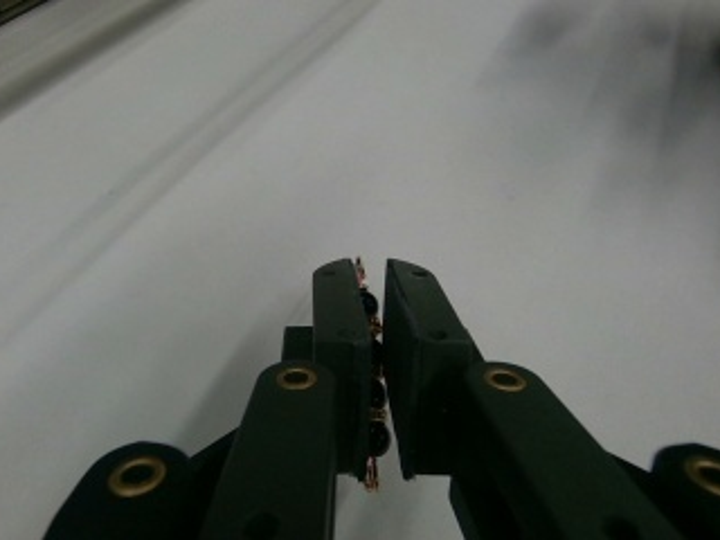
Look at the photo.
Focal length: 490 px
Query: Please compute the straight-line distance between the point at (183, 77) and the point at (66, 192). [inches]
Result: Roughly 2.6 in.
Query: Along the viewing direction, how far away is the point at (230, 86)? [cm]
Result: About 18.2 cm.
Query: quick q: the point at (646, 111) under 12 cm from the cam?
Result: nope
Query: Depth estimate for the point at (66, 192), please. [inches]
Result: It's about 5.7 in away.
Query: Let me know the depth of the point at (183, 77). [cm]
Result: The depth is 18.1 cm.
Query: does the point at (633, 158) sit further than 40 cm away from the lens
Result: nope
